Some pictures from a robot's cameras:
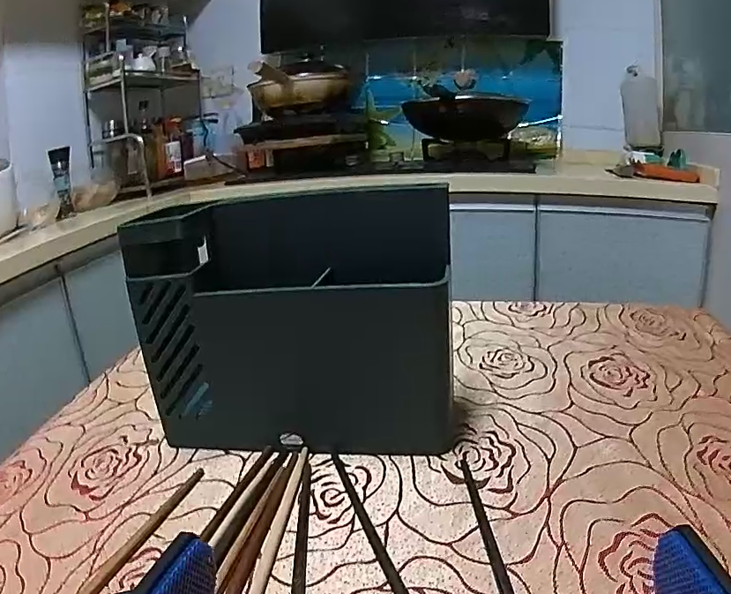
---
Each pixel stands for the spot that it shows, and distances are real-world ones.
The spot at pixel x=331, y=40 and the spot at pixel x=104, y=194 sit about 0.76 meters from each other.
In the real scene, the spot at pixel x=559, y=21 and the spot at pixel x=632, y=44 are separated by 0.23 meters, point to point.
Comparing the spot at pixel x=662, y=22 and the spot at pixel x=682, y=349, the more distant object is the spot at pixel x=662, y=22.
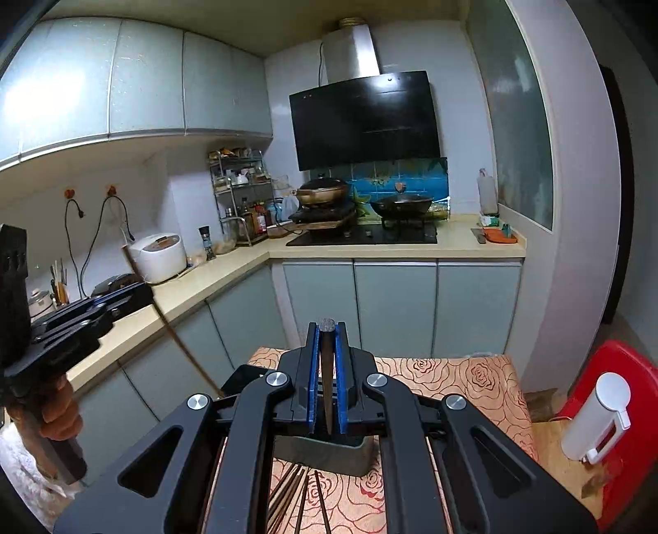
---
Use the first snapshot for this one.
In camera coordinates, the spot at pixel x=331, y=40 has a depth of 1.48 meters.
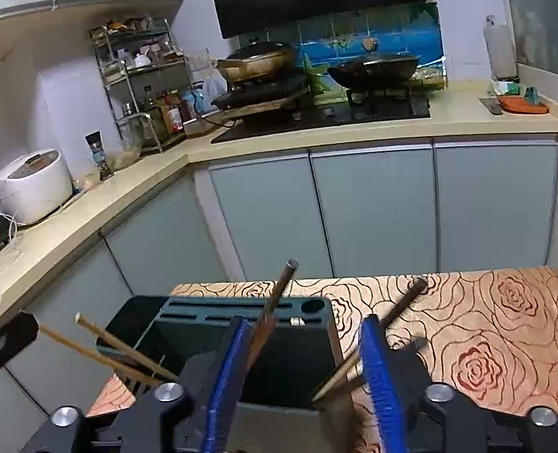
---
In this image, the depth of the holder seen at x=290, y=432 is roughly 0.25 meters.
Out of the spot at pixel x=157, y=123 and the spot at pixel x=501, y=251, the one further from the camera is the spot at pixel x=157, y=123.
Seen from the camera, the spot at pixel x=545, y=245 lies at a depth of 0.89 meters.
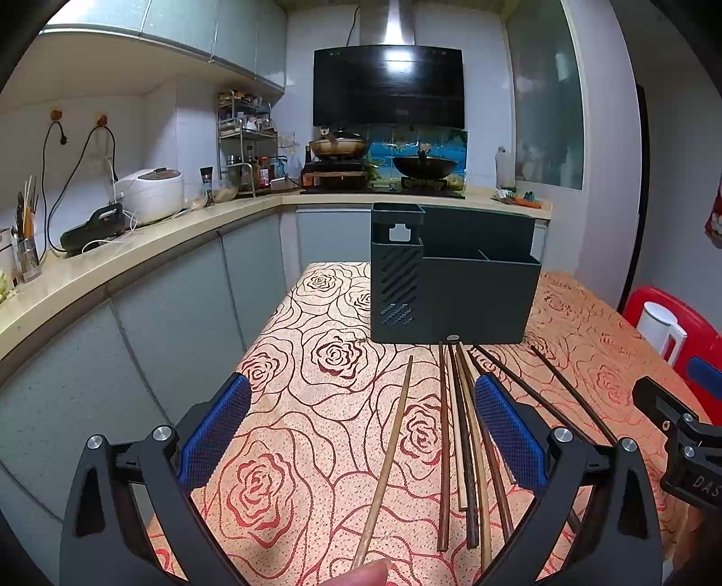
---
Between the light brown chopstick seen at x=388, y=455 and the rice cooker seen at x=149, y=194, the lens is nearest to the light brown chopstick.
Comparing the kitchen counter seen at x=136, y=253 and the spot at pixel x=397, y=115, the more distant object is the spot at pixel x=397, y=115.
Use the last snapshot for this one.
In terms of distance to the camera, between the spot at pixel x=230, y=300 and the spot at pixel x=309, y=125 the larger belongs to the spot at pixel x=309, y=125.
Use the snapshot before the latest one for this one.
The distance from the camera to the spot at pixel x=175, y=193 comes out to 1.16 meters.
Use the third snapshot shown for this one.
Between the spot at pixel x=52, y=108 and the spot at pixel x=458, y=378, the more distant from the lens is the spot at pixel x=52, y=108.
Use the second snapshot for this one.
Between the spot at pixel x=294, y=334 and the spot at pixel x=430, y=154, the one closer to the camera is the spot at pixel x=430, y=154.
